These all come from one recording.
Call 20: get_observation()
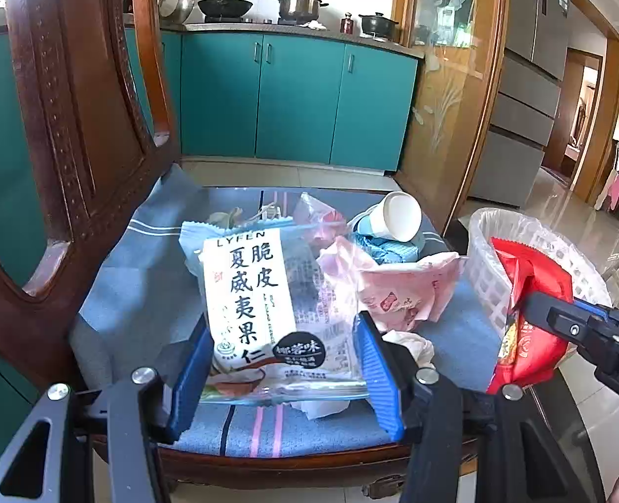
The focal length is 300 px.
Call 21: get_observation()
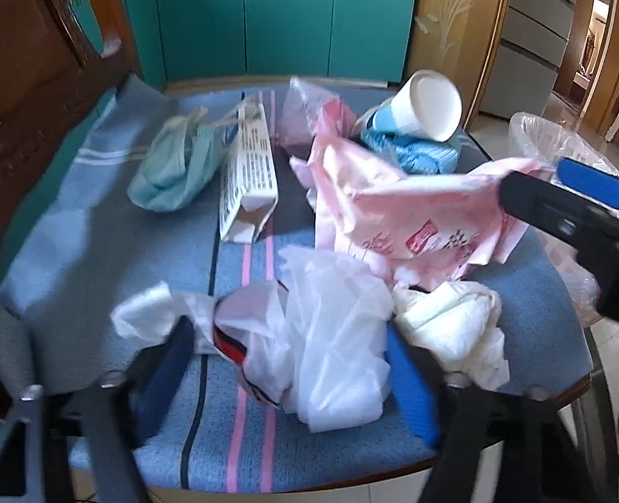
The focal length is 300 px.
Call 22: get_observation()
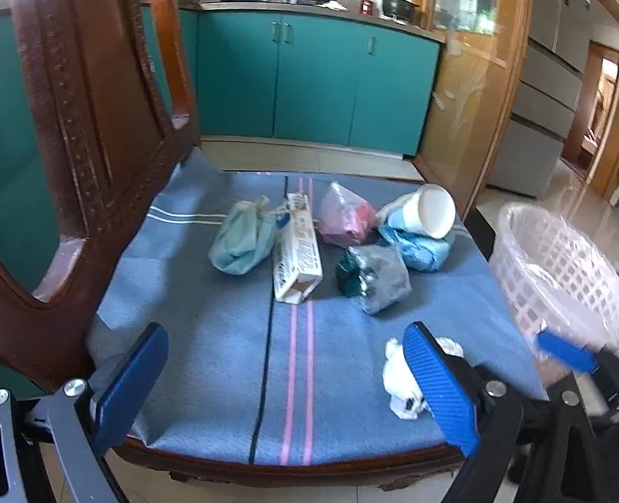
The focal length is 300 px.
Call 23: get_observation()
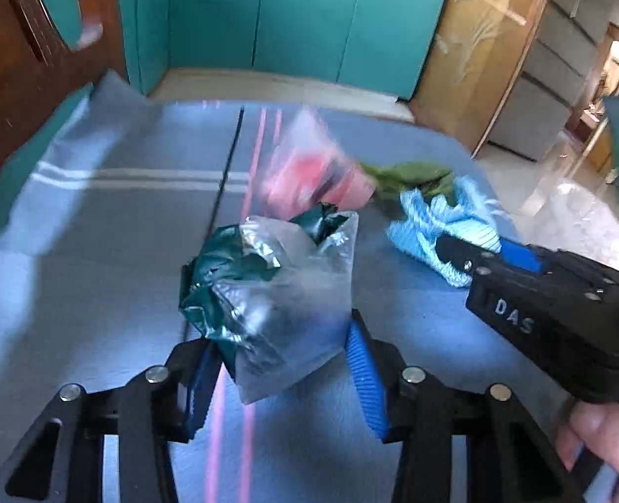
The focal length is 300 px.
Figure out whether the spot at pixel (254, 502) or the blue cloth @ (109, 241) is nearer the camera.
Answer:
The spot at pixel (254, 502).
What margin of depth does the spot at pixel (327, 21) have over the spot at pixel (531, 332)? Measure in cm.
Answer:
98.9 cm.
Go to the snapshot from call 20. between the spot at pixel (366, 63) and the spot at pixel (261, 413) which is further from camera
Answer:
The spot at pixel (366, 63).
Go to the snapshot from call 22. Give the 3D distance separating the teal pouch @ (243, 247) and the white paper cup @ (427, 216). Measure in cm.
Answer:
18.4 cm.
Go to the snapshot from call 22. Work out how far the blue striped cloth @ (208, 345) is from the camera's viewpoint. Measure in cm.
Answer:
22.9 cm.
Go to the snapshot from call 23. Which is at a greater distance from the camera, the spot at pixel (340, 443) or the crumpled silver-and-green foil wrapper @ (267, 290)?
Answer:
The spot at pixel (340, 443).
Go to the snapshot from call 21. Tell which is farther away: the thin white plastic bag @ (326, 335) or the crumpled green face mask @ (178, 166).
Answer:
The crumpled green face mask.
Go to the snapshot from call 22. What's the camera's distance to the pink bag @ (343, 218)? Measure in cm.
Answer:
29.4 cm.
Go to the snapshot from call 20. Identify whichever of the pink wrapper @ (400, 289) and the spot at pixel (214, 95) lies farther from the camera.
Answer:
The spot at pixel (214, 95).
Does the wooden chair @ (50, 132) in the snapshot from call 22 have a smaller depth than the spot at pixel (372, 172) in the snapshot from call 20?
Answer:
Yes.
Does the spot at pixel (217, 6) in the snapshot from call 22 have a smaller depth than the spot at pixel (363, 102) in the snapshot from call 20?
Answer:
Yes.
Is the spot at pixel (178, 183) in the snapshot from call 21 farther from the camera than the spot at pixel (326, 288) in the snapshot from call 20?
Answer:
Yes.
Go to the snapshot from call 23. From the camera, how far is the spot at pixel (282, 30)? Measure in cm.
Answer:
109.8 cm.
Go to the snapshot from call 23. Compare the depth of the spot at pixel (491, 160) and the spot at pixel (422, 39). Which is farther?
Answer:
The spot at pixel (491, 160).
